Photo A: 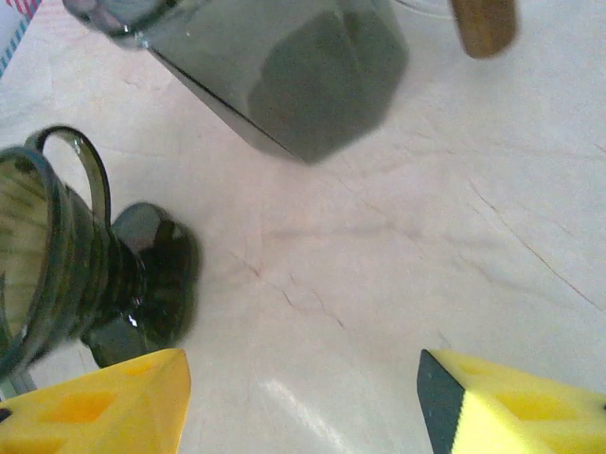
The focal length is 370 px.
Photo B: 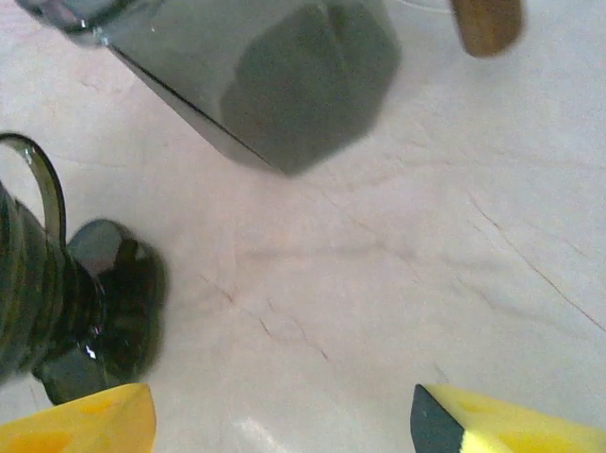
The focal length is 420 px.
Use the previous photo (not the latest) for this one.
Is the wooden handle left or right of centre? right
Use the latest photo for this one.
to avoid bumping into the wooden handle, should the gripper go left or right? left
